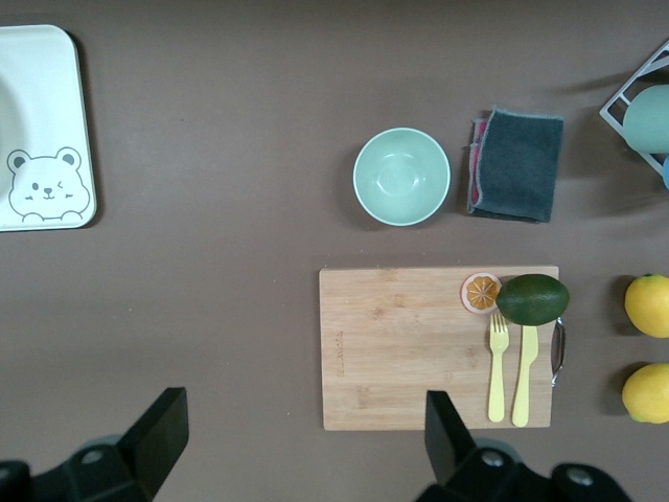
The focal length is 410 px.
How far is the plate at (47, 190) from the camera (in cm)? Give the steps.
Real span: about 27.3 cm
Opposite edges: (48, 25), (48, 228)
Span in the image = 228 - 25 = 203 px
Distance from the camera = focal length * real span / span in the image = 410 * 27.3 / 203 = 55.1 cm
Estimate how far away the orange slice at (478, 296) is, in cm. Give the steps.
Real span: about 5.8 cm
Opposite edges: (475, 313), (484, 272)
Span in the image = sqrt((484 - 475)^2 + (313 - 272)^2) = 42 px
Distance from the camera = focal length * real span / span in the image = 410 * 5.8 / 42 = 56.6 cm
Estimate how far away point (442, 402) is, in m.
0.135
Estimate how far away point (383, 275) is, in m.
0.560
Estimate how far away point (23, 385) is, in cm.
60.6
